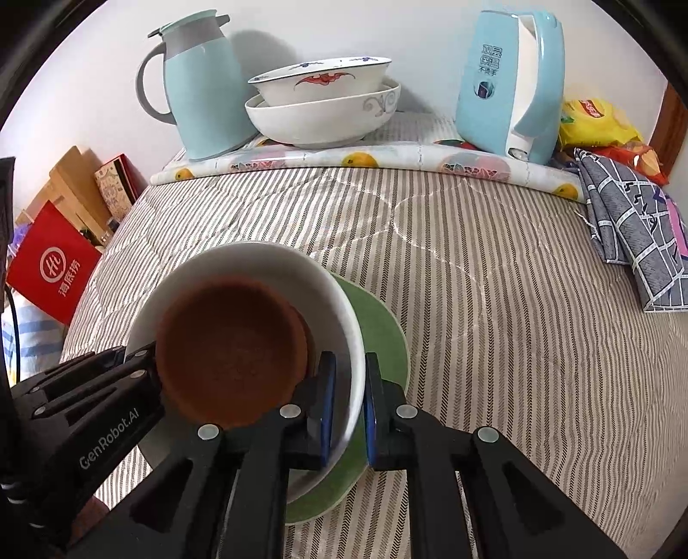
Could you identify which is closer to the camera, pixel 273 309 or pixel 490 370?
pixel 273 309

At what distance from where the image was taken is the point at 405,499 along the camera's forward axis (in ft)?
0.383

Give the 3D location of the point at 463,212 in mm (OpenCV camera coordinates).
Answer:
(106, -74, 223)

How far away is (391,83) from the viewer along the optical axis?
0.258 m

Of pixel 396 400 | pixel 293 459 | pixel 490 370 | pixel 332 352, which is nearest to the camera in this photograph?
pixel 293 459

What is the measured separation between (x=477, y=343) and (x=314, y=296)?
11.5 cm

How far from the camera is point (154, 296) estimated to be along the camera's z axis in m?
0.113

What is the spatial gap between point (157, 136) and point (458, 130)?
2.035ft

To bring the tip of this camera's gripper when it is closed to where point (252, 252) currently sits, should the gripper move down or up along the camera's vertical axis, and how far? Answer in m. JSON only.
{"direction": "up", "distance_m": 0.056}

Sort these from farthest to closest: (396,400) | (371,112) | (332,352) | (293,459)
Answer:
(371,112) → (332,352) → (396,400) → (293,459)

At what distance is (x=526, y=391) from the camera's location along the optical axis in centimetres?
14.0

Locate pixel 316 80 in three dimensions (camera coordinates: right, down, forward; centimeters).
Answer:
(-3.3, -20.9, 19.8)

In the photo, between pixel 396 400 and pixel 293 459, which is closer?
pixel 293 459

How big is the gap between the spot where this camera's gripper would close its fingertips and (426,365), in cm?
5.7

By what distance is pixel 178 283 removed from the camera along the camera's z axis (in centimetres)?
12.0

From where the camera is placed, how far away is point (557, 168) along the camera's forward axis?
217 millimetres

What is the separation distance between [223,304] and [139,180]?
735 mm

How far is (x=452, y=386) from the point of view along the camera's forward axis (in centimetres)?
15.0

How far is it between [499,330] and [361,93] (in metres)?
0.266

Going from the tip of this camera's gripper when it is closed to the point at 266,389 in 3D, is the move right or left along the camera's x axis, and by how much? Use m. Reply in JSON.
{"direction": "left", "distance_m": 0.038}

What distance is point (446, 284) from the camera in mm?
186

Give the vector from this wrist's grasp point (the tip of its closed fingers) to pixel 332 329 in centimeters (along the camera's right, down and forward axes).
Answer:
(-0.9, -2.1, -1.5)

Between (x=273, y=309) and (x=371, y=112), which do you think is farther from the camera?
(x=371, y=112)

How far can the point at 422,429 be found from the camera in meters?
0.068

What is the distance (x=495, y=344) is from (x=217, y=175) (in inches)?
14.33

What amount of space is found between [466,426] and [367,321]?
91 millimetres

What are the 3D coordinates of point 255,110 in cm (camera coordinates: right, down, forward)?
(-10.0, -19.4, 22.1)
